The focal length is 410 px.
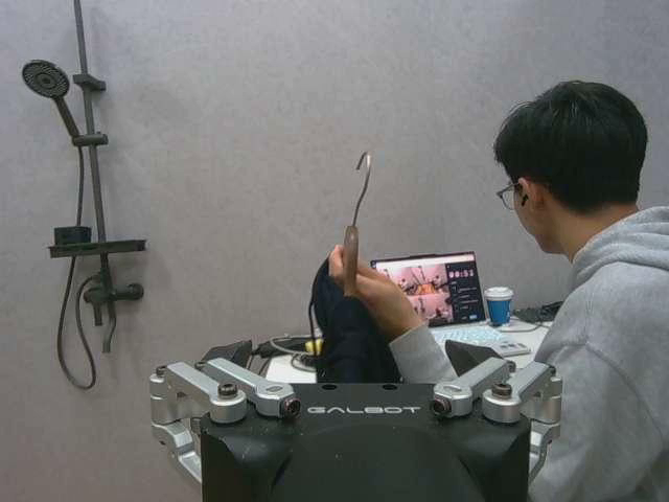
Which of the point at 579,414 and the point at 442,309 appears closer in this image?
the point at 579,414

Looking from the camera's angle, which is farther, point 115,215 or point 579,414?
point 115,215

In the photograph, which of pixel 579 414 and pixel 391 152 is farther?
pixel 391 152

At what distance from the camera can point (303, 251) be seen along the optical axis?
1.455m

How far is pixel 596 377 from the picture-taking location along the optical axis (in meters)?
0.435

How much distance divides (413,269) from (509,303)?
328 millimetres

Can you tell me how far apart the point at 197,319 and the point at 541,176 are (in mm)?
1212

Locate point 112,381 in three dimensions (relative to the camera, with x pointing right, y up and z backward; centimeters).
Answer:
(-78.0, -45.5, -146.2)

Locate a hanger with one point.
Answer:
(353, 224)

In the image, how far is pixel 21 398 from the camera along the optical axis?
1454 mm

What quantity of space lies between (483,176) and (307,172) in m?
0.620

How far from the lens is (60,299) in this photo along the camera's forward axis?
4.712 ft

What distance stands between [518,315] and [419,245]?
1.356 feet

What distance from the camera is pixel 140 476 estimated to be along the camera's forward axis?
148.8 centimetres

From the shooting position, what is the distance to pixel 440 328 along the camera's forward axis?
1.268 meters

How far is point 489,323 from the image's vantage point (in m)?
1.314

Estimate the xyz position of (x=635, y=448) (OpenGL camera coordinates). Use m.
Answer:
(0.322, -0.205, -0.433)

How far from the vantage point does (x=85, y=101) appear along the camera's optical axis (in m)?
1.351
